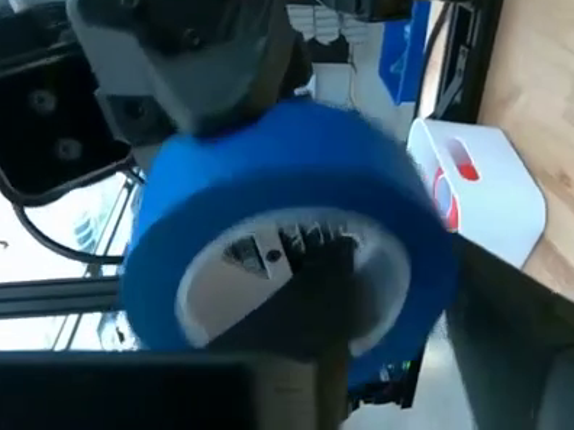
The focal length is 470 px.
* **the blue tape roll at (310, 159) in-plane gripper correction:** Left by 17 mm, up by 30 mm
